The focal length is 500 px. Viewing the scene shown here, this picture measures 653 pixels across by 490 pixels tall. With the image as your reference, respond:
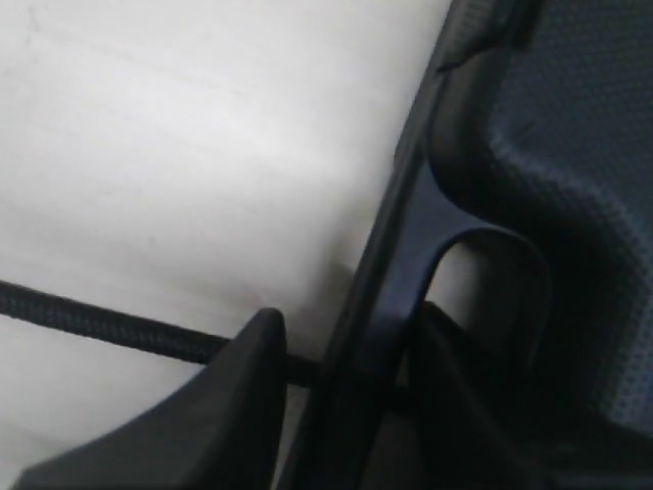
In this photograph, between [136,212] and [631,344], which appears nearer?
[631,344]

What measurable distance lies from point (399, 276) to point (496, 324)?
0.127ft

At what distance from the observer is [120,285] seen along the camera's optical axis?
12.7 centimetres

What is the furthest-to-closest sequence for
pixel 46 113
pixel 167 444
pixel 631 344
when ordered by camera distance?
pixel 46 113
pixel 631 344
pixel 167 444

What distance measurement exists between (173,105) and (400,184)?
0.06 metres

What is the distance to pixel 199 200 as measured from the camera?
0.426ft

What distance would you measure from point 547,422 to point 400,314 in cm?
4.4

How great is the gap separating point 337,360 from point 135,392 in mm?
56

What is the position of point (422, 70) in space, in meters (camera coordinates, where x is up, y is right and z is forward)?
(0.042, 0.027, 0.139)

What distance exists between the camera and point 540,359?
110 millimetres

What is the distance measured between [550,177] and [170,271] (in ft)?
0.30

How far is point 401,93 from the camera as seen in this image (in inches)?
5.43

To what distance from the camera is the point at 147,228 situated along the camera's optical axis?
0.13m

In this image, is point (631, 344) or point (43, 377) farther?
point (43, 377)

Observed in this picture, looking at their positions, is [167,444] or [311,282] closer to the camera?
[167,444]

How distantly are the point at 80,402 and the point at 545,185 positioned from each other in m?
0.12

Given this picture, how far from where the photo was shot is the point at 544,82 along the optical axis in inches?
3.93

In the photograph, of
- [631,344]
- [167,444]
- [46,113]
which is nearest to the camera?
[167,444]

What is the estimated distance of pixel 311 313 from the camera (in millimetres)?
134

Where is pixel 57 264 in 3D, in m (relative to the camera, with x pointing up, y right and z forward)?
(-0.010, -0.066, 0.125)

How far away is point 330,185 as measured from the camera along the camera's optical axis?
0.14m

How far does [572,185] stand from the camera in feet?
0.32

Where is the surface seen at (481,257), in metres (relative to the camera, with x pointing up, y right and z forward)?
(-0.009, 0.042, 0.138)
